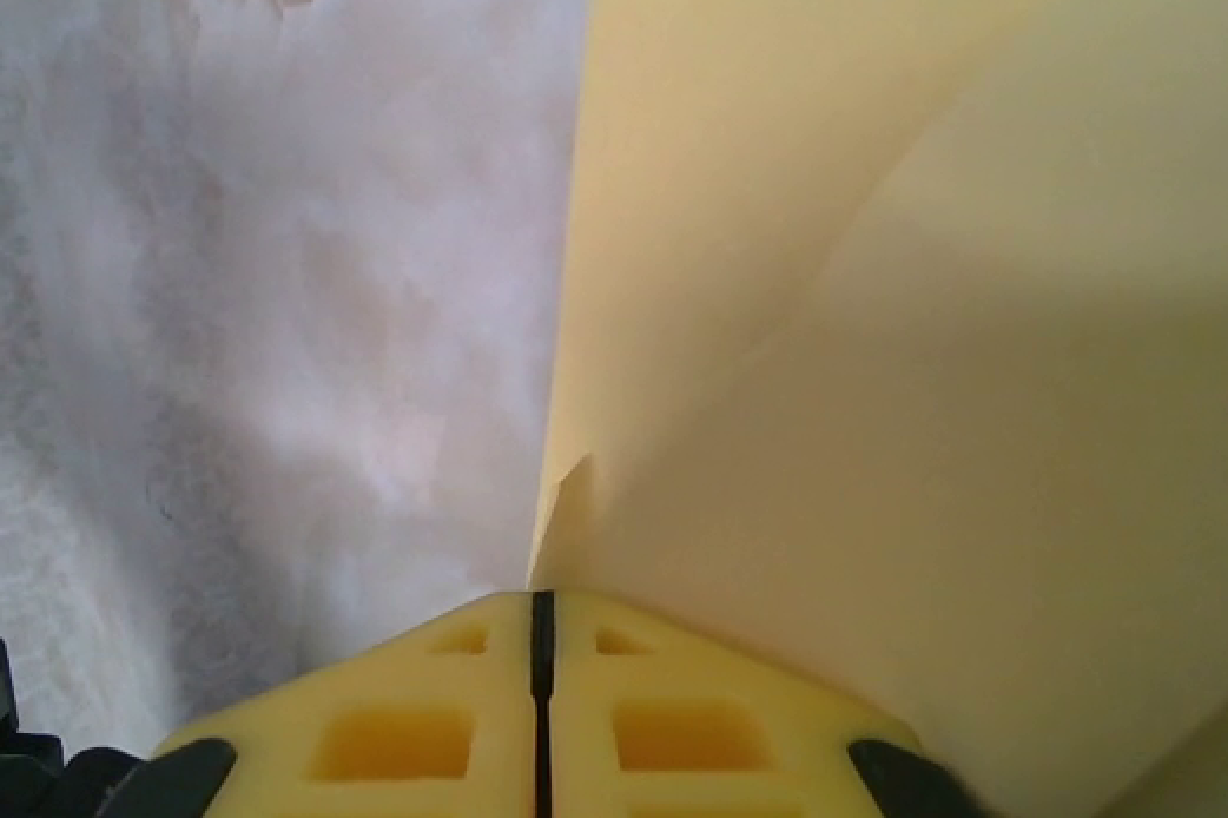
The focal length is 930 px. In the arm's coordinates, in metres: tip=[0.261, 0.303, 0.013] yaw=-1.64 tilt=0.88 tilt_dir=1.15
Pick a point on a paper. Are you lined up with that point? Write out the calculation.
Paper: pixel (969, 475)
Where the gripper would land if it went straight down: (579, 625)
Error right in the picture ≈ 0.038 m
Error up in the picture ≈ 0.028 m
Picture right, in the arm's axes = (cos(yaw), sin(yaw)) = (cos(-1.64), sin(-1.64)) = (-0.069, -0.998)
Picture up, in the arm's axes = (-sin(yaw), cos(yaw)) = (0.998, -0.069)
Move = error right · picture right + error up · picture up = 0.038 · (-0.069, -0.998) + 0.028 · (0.998, -0.069) = (0.025, -0.040) m
Target = tip + move = (0.261, 0.303) + (0.025, -0.040) = (0.286, 0.263) m
Length of the move = √(0.025² + (-0.040)²) = 0.047 m
Lined up (within 0.02 m)? 0.047 ≥ 0.02, so no
